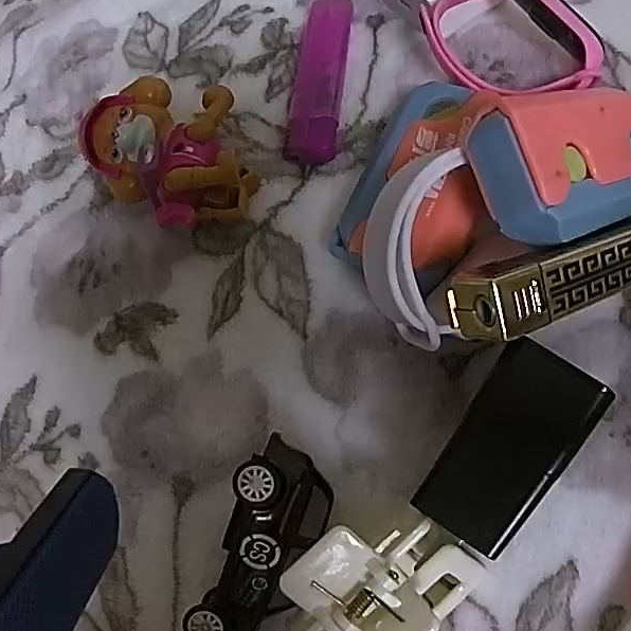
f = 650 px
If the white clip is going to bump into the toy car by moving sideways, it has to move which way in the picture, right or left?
left
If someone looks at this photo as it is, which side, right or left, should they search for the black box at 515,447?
right
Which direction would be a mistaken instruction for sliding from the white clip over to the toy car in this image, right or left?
right
